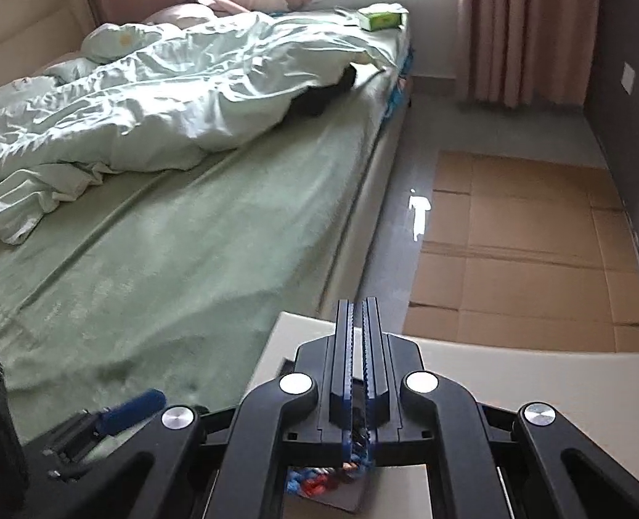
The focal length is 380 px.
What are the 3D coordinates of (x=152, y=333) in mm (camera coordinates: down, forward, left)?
(97, 439, 210)

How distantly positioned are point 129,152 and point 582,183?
1.357m

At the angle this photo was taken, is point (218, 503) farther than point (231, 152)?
No

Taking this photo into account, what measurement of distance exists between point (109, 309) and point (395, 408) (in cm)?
51.3

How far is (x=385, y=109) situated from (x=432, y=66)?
0.782 m

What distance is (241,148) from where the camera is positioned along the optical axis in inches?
27.16

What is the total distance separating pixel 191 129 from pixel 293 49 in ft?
0.903

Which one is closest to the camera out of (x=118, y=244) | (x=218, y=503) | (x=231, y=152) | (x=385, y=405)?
(x=218, y=503)

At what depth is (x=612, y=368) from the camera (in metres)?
0.301

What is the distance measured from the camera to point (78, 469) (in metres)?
0.149

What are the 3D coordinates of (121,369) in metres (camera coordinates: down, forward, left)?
(0.142, 0.412, 0.246)

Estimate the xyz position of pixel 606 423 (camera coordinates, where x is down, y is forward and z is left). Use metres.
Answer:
(0.174, 0.269, -0.273)

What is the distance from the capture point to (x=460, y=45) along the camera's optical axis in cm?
126.6

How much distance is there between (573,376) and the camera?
313 mm

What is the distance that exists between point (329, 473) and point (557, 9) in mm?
1601

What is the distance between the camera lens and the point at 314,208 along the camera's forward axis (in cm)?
56.9

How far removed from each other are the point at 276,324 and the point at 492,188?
0.989 m

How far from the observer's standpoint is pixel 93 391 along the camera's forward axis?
396mm

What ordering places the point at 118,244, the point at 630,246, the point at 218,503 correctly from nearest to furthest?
the point at 218,503
the point at 118,244
the point at 630,246

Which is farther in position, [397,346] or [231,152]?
[231,152]

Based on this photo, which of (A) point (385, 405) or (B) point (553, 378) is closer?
(A) point (385, 405)

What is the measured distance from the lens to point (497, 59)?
1.230m

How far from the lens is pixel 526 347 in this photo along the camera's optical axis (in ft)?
2.541
